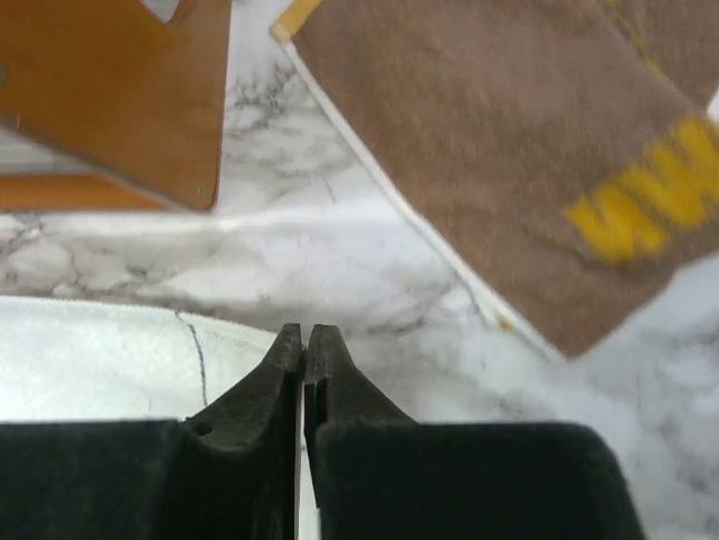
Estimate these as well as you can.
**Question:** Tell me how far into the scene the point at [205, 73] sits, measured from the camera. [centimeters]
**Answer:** 26.3 cm.

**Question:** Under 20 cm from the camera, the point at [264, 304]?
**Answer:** No.

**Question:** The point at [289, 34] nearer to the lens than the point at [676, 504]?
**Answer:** No.

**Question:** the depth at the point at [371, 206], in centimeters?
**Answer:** 27.3 cm.

